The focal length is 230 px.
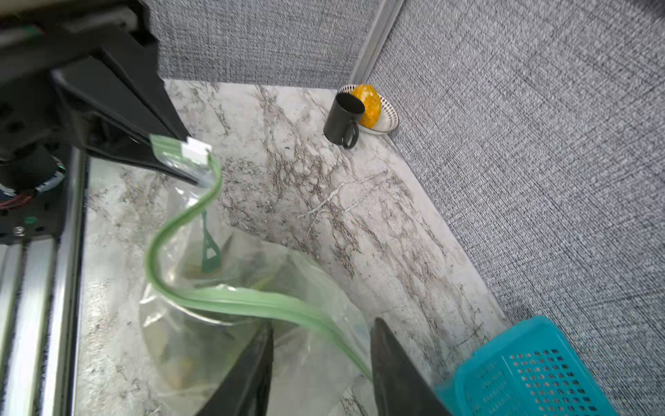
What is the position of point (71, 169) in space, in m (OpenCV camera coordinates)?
(-0.406, -0.049, 0.373)

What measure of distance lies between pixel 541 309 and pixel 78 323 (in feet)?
2.607

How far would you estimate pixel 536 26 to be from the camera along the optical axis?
1.447ft

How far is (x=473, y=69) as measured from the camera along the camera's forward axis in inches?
21.58

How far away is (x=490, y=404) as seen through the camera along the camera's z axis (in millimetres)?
398

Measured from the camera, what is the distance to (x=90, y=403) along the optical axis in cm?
26.0

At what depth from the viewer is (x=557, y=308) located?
1.530 ft

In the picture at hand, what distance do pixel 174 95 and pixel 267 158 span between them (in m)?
0.257

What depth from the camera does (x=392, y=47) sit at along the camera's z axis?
0.742m

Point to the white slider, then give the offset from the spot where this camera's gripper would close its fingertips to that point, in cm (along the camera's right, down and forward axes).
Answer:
(196,148), offset (-7.5, -7.9, 4.0)

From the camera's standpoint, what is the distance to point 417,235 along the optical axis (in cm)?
55.9

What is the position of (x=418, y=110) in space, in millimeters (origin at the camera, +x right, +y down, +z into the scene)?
(280, -253, 689)

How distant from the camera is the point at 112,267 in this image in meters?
0.330

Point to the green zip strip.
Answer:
(251, 299)

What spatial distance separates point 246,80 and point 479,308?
836 mm

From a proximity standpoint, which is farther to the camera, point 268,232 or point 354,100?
point 354,100

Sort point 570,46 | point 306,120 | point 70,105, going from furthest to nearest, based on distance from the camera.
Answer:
point 306,120 → point 570,46 → point 70,105

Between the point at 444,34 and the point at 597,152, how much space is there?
411 mm

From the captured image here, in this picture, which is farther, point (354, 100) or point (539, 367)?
point (354, 100)
